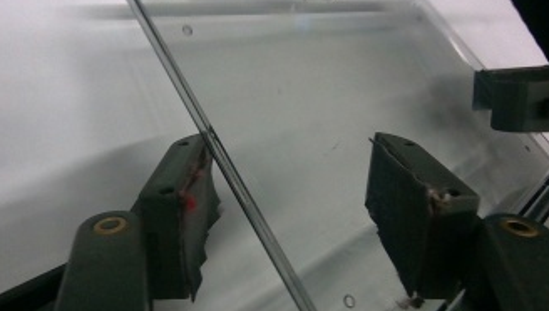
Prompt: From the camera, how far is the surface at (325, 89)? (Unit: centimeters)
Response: Estimated at 17.4 cm.

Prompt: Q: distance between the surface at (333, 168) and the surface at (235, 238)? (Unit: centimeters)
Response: Approximately 5.8 cm.

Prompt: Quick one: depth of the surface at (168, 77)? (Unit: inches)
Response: Depth: 5.0 in.

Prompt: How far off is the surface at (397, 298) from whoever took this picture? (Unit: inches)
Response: I'd estimate 5.6 in.

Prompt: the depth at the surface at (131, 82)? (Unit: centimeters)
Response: 11.9 cm or so.

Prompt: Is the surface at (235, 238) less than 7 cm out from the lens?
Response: no

